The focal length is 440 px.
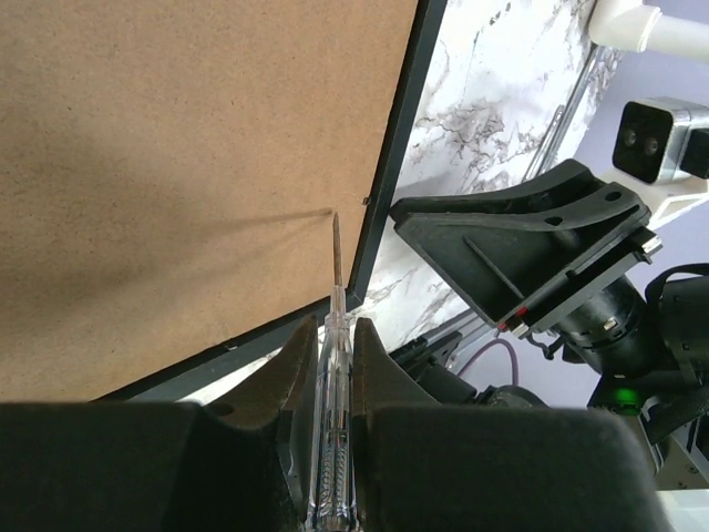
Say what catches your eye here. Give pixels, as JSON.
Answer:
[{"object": "clear-handled screwdriver", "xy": [334, 333]}]

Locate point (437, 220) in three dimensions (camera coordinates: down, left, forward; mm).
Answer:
(-27, -41, 229)

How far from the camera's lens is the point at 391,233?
28.6 centimetres

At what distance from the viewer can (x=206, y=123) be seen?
0.134 metres

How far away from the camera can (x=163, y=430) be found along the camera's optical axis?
0.106 feet

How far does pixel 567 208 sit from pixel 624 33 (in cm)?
23.6

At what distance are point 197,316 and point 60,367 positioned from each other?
0.049 meters

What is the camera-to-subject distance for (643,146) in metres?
0.249

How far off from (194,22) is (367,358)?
0.329ft

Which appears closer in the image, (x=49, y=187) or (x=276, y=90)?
(x=49, y=187)

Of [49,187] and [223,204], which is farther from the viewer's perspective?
[223,204]

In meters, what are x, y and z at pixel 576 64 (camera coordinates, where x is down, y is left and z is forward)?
(-0.199, -0.211, 0.415)

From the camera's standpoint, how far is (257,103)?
145 millimetres

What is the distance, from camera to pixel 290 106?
157mm

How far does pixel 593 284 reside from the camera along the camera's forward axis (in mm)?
235

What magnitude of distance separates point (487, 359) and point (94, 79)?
0.734 meters

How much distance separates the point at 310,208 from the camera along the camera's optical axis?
194 mm

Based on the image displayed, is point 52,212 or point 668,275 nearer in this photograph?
point 52,212
